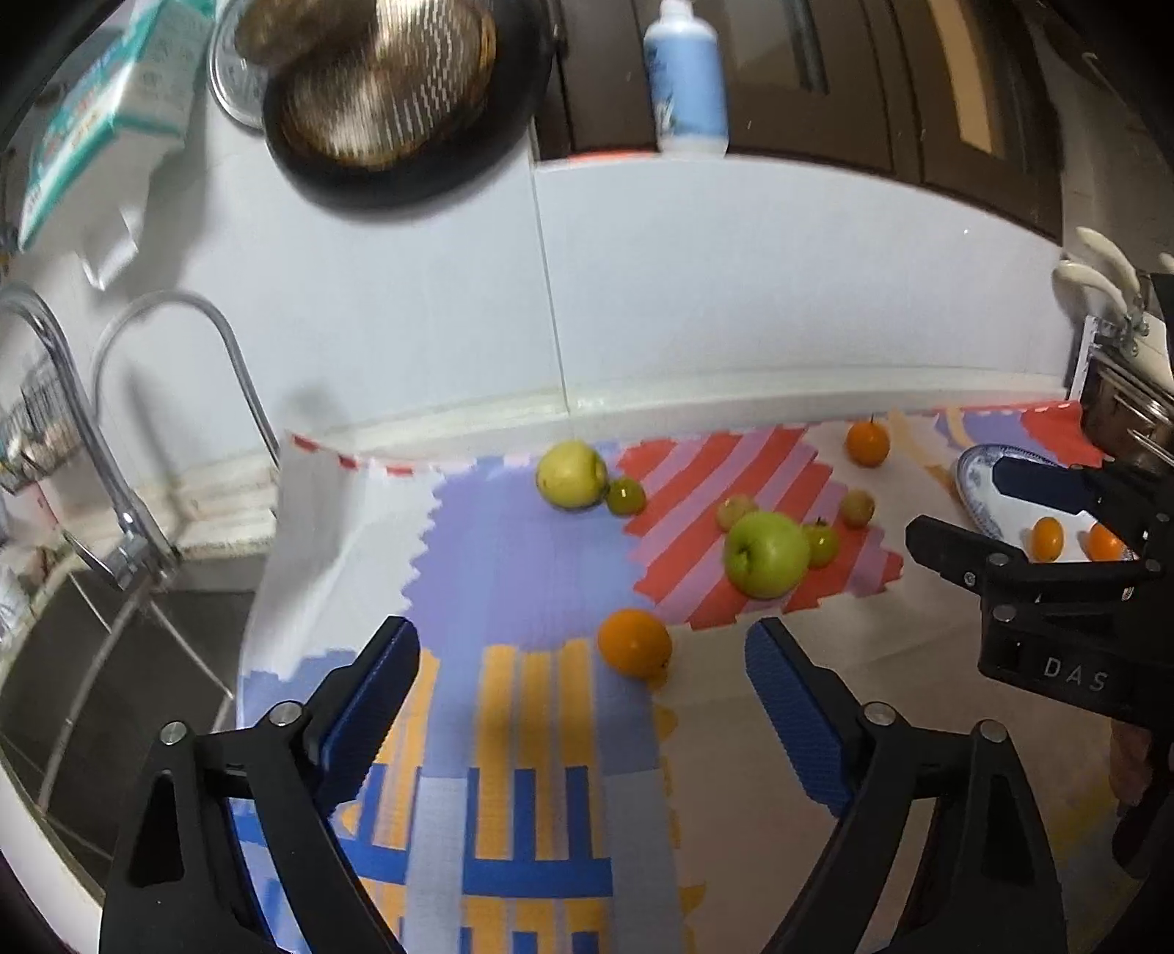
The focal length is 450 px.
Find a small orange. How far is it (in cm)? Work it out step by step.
Pixel: (633, 641)
Endpoints: (616, 669), (654, 616)
Size in pixels = sqrt((654 - 616)**2 + (669 - 616)**2) = 65 px
Physical size ~ 3.1 cm
Depth = focal length * physical size / size in pixels = 450 * 3.1 / 65 = 21.5 cm
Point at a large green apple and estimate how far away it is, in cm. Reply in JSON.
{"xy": [768, 551], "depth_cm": 22.0}
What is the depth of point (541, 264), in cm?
30.8
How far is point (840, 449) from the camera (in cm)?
35.3
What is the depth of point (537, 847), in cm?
14.5
